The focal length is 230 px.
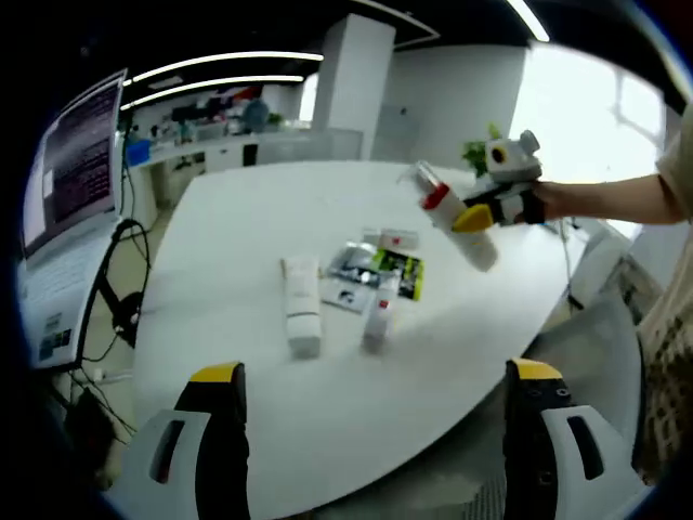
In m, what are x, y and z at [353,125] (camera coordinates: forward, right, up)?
(2.456, -0.183, 1.748)

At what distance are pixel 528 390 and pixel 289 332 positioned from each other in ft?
0.765

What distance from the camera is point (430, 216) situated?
25.7 centimetres

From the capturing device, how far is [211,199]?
566mm

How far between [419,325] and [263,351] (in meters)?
0.209

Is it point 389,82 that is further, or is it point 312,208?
point 389,82

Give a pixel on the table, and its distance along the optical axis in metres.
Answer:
(325, 401), 0.205 metres

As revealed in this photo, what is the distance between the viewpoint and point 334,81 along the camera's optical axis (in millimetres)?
1970

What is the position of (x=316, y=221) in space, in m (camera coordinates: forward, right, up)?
(0.517, -0.119, 0.104)

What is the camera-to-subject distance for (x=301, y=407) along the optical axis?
0.636ft

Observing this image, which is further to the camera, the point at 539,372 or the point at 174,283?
the point at 174,283

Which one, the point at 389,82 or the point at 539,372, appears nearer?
the point at 539,372

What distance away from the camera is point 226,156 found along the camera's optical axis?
1.685m

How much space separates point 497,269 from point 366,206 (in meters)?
0.384

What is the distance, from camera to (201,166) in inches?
119.08

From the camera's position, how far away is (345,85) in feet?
6.676

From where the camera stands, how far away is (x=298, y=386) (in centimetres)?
21.3

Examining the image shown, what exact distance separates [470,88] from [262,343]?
10.050 ft
